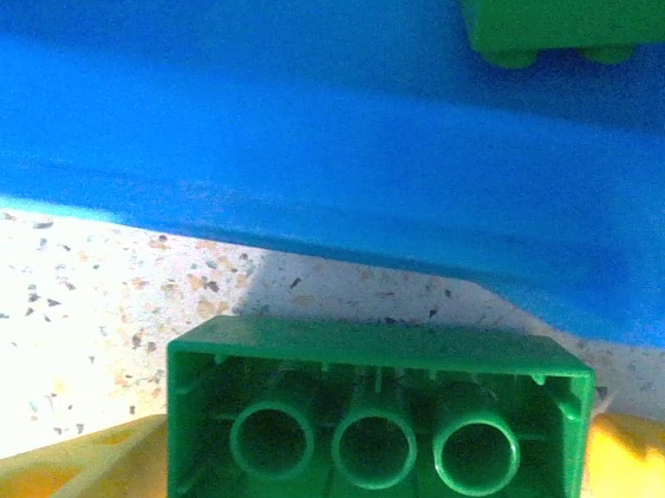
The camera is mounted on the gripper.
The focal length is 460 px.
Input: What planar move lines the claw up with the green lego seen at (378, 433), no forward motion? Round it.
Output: 0 centimeters to the left and 1 centimeter up in the end effector's frame.
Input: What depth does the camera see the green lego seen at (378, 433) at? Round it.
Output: The camera is 8 centimeters from the green lego seen at (378, 433).
